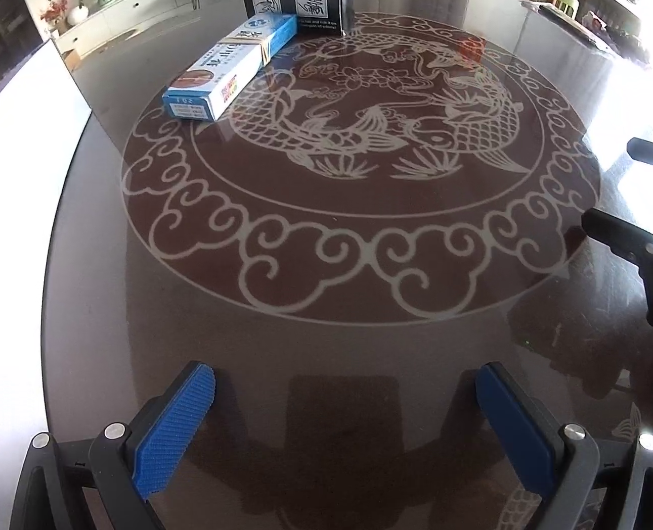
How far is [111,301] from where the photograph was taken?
0.121 meters

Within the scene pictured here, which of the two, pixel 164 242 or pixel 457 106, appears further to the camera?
pixel 457 106

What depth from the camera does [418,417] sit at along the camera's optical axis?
0.096 meters

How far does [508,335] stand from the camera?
106mm

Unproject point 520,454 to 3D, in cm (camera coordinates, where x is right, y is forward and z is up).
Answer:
(5.3, 6.2, -5.3)

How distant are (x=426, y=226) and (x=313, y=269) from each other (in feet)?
0.170

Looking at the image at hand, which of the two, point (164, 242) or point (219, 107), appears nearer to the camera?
point (164, 242)

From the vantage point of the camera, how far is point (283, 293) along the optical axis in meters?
0.119

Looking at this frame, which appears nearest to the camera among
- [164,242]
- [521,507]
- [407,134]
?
[521,507]

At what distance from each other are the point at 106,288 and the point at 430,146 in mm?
179

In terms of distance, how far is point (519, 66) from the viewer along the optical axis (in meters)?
0.200

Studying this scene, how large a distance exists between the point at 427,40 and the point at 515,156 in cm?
15.5

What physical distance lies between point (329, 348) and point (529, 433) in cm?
7.3

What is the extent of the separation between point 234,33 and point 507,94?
21.0 cm

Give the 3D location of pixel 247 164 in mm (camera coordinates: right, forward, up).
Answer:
(-41, 149, 51)

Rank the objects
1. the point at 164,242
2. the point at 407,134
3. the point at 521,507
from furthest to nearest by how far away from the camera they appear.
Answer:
the point at 407,134
the point at 164,242
the point at 521,507

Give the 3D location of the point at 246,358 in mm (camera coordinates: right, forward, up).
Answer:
(-30, 108, -34)

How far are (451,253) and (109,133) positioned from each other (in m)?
0.248

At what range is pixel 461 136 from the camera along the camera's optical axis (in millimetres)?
153

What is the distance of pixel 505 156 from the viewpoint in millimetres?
147

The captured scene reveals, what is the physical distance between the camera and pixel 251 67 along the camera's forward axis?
0.178m

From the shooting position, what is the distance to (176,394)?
82mm

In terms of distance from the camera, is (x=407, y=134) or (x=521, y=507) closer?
(x=521, y=507)
